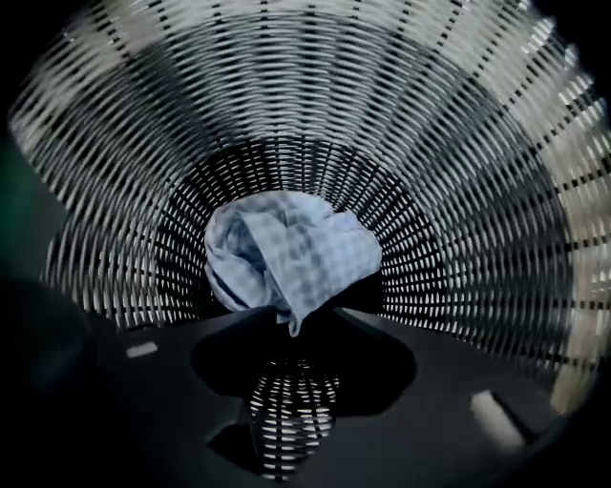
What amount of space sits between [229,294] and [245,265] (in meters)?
0.046

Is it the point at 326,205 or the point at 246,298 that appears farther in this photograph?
the point at 326,205

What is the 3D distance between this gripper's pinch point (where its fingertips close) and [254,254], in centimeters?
10.8

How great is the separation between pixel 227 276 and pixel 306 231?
12.0 cm

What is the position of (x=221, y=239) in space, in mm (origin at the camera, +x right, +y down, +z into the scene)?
(-116, 3, 180)

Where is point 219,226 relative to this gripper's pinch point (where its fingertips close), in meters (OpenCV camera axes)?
(-0.112, -0.068, 0.074)

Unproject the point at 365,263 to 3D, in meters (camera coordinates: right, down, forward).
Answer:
(0.085, 0.038, 0.198)

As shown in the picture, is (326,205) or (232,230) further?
(326,205)

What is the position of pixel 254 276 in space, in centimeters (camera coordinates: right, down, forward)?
(-6.9, 5.2, 18.2)

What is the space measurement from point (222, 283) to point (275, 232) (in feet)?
0.329

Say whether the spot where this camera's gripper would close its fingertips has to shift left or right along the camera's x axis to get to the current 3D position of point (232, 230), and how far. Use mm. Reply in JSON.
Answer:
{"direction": "left", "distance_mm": 95}

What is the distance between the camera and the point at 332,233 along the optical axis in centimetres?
19.1

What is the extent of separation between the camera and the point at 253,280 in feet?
0.590

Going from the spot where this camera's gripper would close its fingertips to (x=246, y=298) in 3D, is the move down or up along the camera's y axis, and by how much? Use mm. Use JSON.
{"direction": "down", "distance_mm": 27}

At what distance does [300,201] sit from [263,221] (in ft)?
0.200

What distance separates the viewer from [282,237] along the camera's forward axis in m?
0.179

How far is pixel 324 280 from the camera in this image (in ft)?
0.590

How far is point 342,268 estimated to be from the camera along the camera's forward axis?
18.8 centimetres

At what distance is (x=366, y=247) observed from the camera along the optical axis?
0.650 ft

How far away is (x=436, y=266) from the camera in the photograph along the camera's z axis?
13.7 cm

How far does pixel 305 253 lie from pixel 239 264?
91mm

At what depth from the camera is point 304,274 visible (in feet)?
0.574

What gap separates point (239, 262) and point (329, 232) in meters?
0.128

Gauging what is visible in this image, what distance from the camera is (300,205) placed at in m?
0.204
